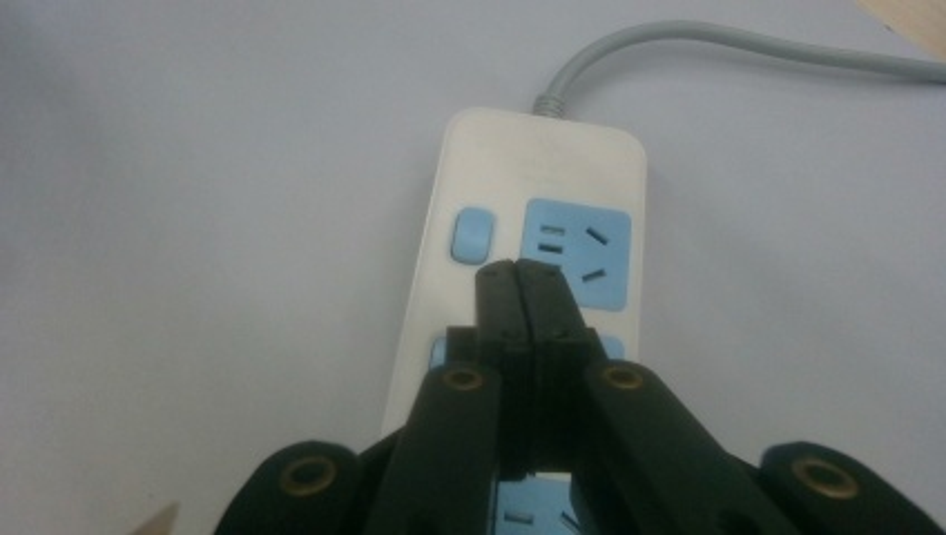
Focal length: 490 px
Operator: Check the length of the switch.
Robot: Approximately 1.9 cm.
Operator: Please report the distance between the lens and the switch.
Robot: Approximately 15.6 cm.
Operator: How broad is the switch?
Robot: Approximately 1.3 cm.
